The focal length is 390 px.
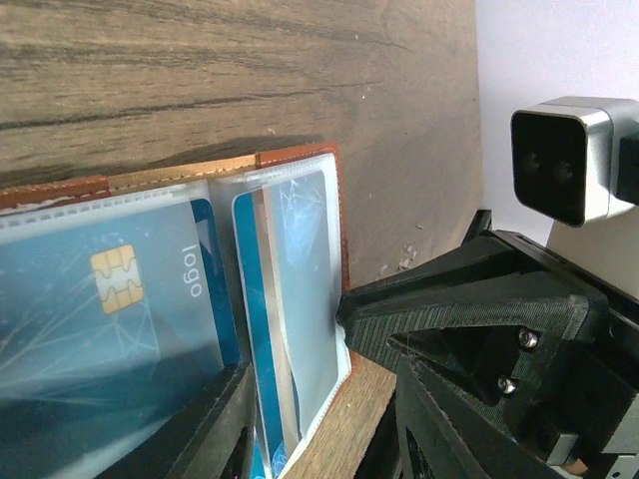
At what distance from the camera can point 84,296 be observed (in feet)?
0.21

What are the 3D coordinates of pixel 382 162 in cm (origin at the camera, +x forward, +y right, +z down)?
(21.9, 3.3, -4.5)

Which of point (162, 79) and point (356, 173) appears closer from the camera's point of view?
point (162, 79)

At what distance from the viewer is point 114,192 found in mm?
77

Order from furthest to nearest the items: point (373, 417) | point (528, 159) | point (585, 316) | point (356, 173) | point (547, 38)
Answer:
point (547, 38) > point (373, 417) > point (356, 173) > point (528, 159) > point (585, 316)

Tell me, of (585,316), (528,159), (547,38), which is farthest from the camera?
(547,38)

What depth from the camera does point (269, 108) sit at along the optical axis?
129 mm

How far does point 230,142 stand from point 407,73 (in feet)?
0.62

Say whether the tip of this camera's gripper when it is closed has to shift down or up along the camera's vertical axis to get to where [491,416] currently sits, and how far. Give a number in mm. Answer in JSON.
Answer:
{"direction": "down", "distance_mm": 32}

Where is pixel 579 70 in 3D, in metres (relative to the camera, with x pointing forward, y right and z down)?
(0.520, 0.344, -0.232)

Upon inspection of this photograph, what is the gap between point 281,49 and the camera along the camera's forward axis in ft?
0.44

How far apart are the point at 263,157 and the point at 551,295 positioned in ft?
0.35

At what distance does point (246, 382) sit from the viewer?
0.09 meters

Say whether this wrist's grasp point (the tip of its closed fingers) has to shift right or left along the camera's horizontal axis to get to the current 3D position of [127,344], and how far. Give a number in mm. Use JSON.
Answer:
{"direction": "left", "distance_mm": 37}

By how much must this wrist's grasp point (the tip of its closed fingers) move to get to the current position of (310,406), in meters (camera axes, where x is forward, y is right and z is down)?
(0.037, -0.005, 0.021)

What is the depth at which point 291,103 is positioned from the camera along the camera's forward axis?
0.14 metres

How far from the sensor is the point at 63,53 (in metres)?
0.07

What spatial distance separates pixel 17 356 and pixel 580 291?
0.15 meters

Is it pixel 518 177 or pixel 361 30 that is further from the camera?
pixel 361 30

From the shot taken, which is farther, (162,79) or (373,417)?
(373,417)

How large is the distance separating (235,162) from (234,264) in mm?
28

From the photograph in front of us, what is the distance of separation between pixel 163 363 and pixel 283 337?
0.04 meters

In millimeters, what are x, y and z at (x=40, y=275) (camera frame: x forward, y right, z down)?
(60, -44, 5)

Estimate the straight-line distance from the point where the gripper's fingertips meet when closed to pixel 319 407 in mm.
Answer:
51

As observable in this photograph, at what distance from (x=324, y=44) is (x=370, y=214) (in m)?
0.08

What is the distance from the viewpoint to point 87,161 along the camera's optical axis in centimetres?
7.7

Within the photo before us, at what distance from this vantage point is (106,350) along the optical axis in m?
0.07
